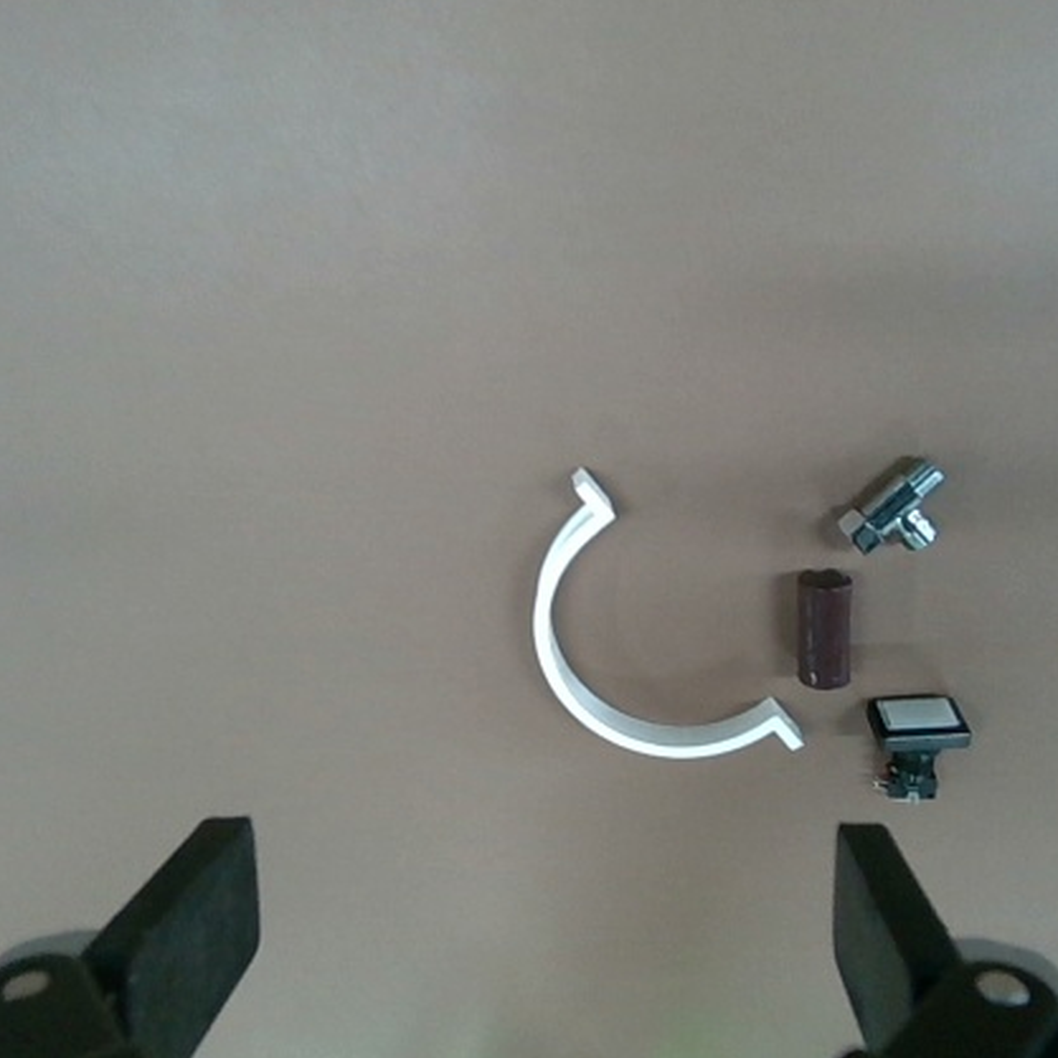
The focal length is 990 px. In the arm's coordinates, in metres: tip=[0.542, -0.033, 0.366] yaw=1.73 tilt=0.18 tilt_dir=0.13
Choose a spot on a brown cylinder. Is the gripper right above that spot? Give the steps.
Brown cylinder: at (820, 589)
Going straight down, the gripper lands at: (589, 437)
Offset right in the picture ≈ 0.122 m
Offset up in the picture ≈ -0.081 m
Picture right, in the arm's axes = (cos(yaw), sin(yaw)) = (cos(1.73), sin(1.73)) = (-0.159, 0.987)
Picture up, in the arm's axes = (-sin(yaw), cos(yaw)) = (-0.987, -0.159)
Move = offset right × picture right + offset up × picture up = 0.122 × (-0.159, 0.987) + (-0.081) × (-0.987, -0.159) = (0.061, 0.133) m
Goal = tip + move = (0.542, -0.033) + (0.061, 0.133) = (0.603, 0.100) m
Length of the move = √(0.061² + 0.133²) = 0.146 m
Lined up (within 0.02 m)? 0.146 ≥ 0.02, so no
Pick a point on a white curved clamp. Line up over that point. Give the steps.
White curved clamp: at (742, 729)
Going straight down, the gripper lands at: (589, 437)
Offset right in the picture ≈ 0.082 m
Offset up in the picture ≈ -0.169 m
Picture right, in the arm's axes = (cos(yaw), sin(yaw)) = (cos(1.73), sin(1.73)) = (-0.159, 0.987)
Picture up, in the arm's axes = (-sin(yaw), cos(yaw)) = (-0.987, -0.159)
Move = offset right × picture right + offset up × picture up = 0.082 × (-0.159, 0.987) + (-0.169) × (-0.987, -0.159) = (0.154, 0.108) m
Goal = tip + move = (0.542, -0.033) + (0.154, 0.108) = (0.696, 0.075) m
Length of the move = √(0.154² + 0.108²) = 0.188 m
Already lined up (within 0.02 m)? 0.188 ≥ 0.02, so no
